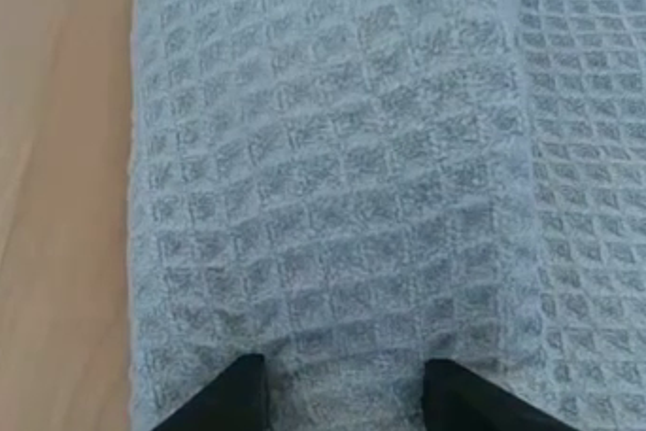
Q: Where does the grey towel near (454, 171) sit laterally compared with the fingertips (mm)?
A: 18 millimetres to the right or so.
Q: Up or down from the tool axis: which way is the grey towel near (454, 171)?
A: Go up.
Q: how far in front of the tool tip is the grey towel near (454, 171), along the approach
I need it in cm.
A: Still 1.1 centimetres.
